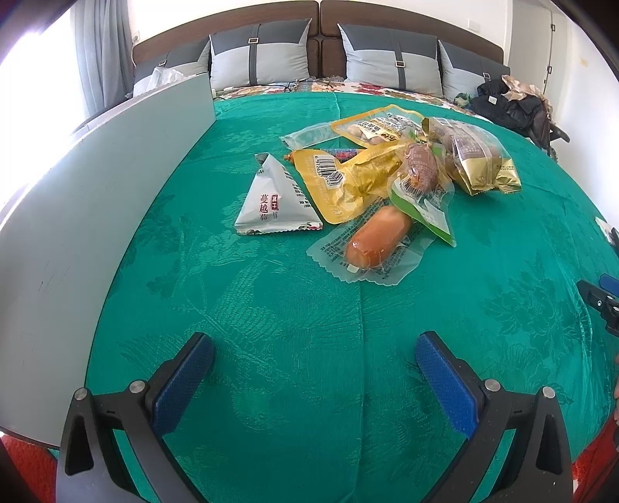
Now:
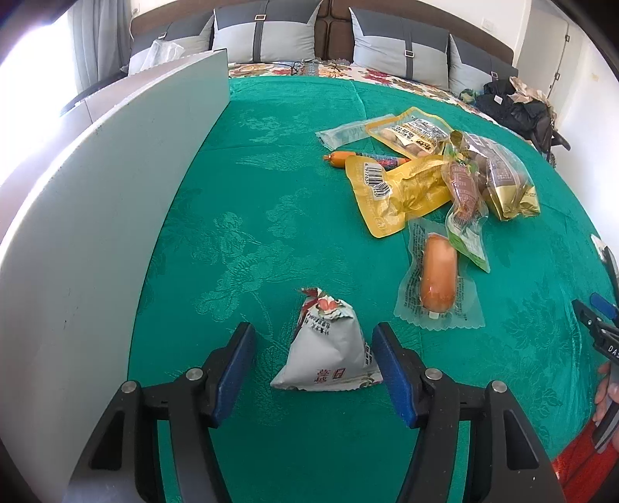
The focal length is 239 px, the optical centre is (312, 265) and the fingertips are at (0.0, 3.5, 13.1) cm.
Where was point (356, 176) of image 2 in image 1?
[306, 169]
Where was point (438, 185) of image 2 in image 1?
[399, 168]
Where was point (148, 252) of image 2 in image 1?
[123, 248]
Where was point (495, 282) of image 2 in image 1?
[469, 260]
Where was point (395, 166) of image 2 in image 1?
[354, 156]
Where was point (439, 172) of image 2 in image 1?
[400, 155]
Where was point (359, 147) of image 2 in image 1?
[323, 147]
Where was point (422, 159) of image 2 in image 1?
[381, 146]
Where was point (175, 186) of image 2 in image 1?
[152, 193]
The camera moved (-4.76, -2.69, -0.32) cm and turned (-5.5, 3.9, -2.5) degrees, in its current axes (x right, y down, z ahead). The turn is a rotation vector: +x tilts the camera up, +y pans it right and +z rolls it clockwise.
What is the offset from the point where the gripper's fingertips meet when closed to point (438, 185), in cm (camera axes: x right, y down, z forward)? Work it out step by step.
Same point in image 1: (399, 168)
Lens distortion: too large to triangulate
Depth ~ 19.0 cm
Right of the camera ~ 11.6 cm
Down from the camera ~ -7.4 cm
Offset = (right, down, depth) - fingertips = (11.6, -7.4, 19.0) - (0.0, 3.5, 13.1) = (11.6, -10.9, 5.9) cm
Would closing now pinch that exact spot? no
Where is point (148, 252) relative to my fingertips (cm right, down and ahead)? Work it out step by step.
Same point in image 1: (123, 248)
Lens distortion: too large to triangulate
Depth ~ 13.9 cm
Right of the camera ~ -11.6 cm
Down from the camera ~ -0.9 cm
Offset = (right, down, depth) - fingertips = (-11.6, -0.9, 13.9) - (0.0, 3.5, 13.1) = (-11.6, -4.4, 0.8) cm
Would closing now pinch that exact spot? no
